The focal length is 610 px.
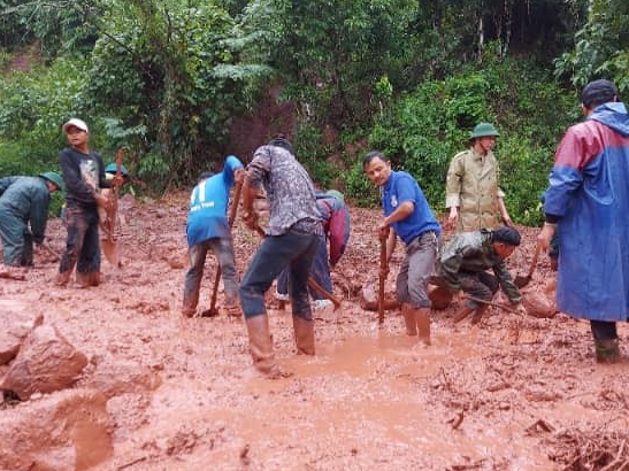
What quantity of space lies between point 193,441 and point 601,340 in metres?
2.55

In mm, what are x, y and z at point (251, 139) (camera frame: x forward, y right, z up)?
(14703, -1503, 2300)

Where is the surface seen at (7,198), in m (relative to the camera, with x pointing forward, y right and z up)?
(7.62, -3.70, 0.45)

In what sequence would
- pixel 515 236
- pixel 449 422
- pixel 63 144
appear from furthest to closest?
pixel 63 144
pixel 515 236
pixel 449 422

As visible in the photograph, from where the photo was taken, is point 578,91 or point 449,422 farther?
point 578,91

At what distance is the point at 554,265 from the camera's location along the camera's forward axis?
22.2 feet

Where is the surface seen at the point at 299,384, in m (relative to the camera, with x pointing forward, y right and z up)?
(3.65, -0.09, -0.89)

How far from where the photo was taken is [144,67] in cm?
1298

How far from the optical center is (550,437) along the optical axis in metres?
2.78

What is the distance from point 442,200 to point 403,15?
14.1ft

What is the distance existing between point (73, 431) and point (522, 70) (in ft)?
41.5

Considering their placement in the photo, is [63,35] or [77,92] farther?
[63,35]

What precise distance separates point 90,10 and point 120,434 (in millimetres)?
13913

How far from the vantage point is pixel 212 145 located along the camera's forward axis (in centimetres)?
1402

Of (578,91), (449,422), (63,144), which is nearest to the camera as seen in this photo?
(449,422)

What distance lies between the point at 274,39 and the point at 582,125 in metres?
9.95

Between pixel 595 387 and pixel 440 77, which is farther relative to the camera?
pixel 440 77

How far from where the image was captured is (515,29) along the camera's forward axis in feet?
45.8

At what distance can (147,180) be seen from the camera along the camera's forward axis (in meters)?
13.5

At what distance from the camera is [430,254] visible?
15.7ft

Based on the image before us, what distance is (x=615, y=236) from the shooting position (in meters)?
3.58

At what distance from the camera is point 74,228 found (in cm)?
640

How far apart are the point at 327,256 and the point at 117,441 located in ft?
10.3
